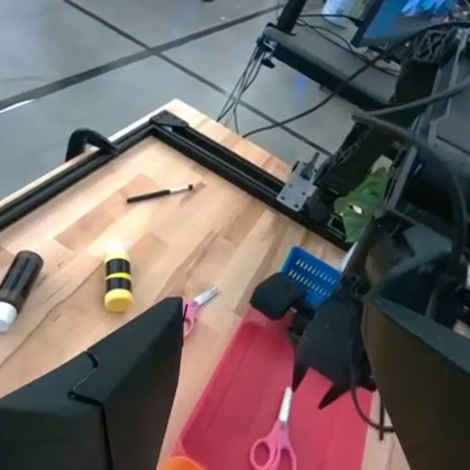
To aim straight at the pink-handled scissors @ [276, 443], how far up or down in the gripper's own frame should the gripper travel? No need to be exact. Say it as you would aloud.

Down: thirty-three centimetres.

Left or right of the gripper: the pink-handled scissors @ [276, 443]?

Right.

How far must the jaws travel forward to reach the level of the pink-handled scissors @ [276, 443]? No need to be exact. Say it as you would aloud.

Twenty-eight centimetres.

